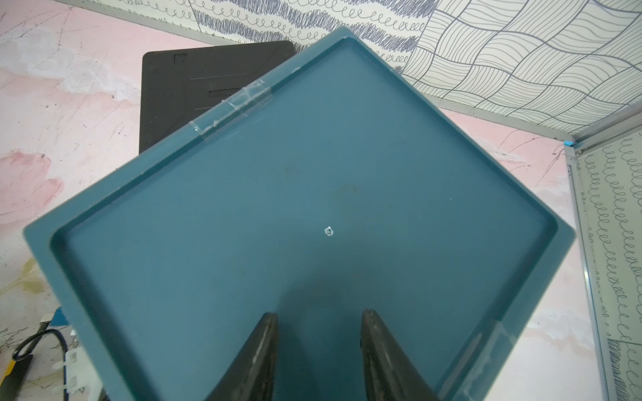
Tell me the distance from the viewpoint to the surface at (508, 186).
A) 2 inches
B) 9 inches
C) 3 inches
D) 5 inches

D)

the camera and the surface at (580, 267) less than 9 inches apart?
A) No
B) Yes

A)

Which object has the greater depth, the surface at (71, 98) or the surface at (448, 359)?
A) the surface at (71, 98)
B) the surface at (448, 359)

A)

